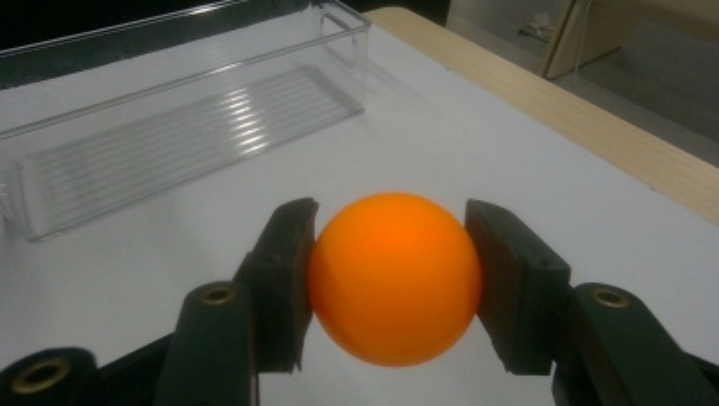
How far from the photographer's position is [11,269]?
0.721ft

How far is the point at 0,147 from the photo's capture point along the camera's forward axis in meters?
0.191

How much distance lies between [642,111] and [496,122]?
5.135ft

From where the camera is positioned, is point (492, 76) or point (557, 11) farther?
point (557, 11)

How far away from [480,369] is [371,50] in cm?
32.0

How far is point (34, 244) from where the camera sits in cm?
23.1

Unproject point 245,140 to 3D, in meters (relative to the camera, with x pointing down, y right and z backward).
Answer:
(-0.048, -0.087, -0.297)

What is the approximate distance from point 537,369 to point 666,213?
25.4 centimetres

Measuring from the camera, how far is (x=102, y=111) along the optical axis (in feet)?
0.689

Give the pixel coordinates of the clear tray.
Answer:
(163, 122)

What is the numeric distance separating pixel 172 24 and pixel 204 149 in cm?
9.6

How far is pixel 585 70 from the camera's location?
5.590 feet

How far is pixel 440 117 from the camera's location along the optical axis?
32.6 centimetres

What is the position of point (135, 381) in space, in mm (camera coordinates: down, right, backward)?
(29, -36, -61)

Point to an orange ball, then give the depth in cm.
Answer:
(392, 278), 7.0 cm

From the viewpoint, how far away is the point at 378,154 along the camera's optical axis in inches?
11.48

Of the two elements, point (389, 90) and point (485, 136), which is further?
point (389, 90)

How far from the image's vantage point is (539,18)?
198.9 cm

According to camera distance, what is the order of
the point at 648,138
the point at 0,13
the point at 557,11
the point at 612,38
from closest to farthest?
the point at 648,138 → the point at 0,13 → the point at 612,38 → the point at 557,11
